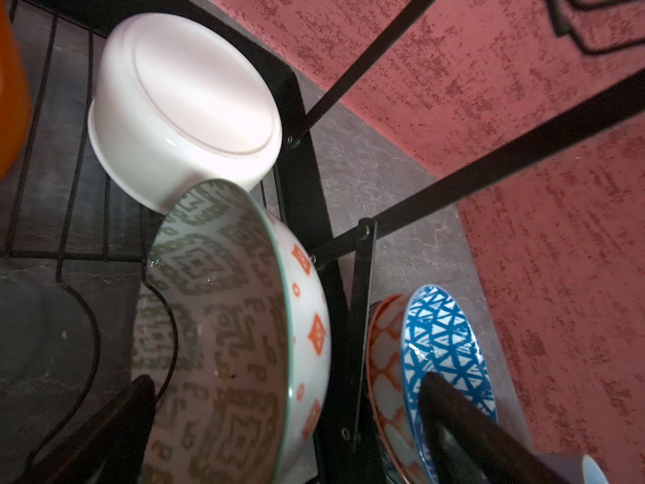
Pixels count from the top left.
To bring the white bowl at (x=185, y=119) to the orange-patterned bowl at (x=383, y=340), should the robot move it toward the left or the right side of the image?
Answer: Right
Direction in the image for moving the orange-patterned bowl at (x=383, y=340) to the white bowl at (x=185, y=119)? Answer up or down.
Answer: Up
